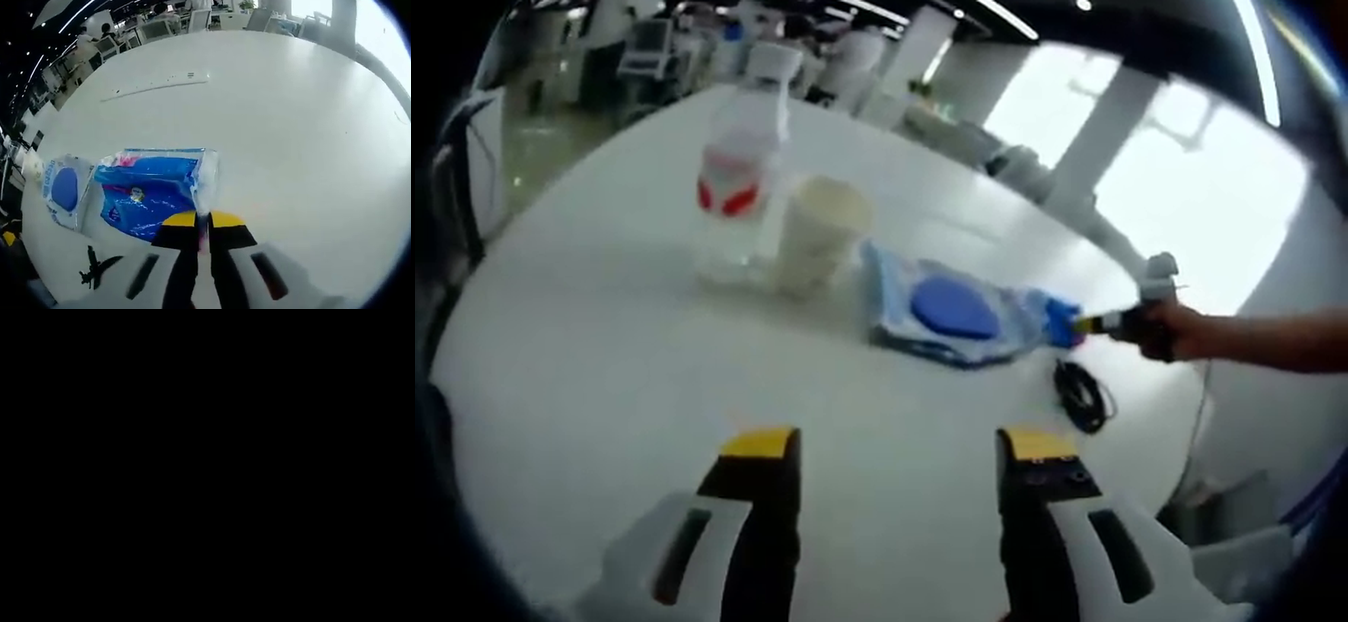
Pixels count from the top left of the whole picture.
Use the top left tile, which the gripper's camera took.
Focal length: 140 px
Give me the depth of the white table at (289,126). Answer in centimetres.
17 cm

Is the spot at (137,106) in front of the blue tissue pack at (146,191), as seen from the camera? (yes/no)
no

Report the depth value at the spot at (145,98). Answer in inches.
10 in

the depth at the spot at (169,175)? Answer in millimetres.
114 mm

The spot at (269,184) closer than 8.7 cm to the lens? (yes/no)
no

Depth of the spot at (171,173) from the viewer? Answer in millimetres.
115 mm

